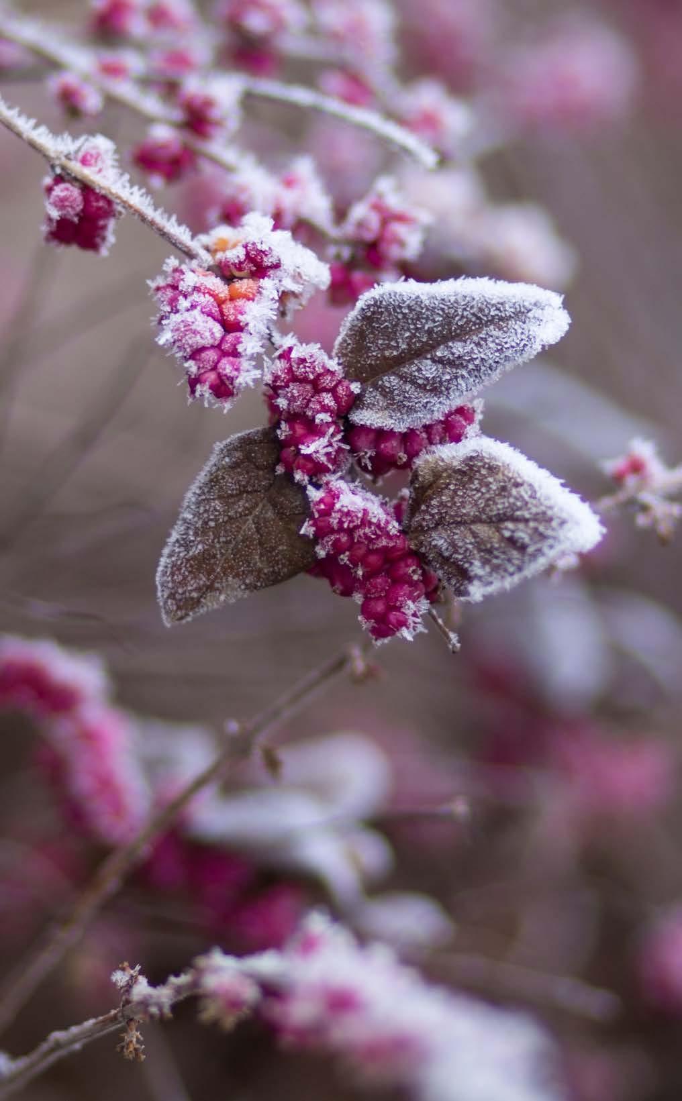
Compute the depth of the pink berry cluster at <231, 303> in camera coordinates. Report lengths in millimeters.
Its depth is about 167 millimeters.
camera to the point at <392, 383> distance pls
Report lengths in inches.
Looks like 6.8 inches.
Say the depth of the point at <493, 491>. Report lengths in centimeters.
Looks like 16.8 centimeters.
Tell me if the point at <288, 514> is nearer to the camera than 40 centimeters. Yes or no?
Yes.
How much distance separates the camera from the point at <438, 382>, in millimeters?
The camera is 172 millimeters from the point at <438, 382>.
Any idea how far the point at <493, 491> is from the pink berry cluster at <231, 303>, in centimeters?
Just about 3.8 centimeters.
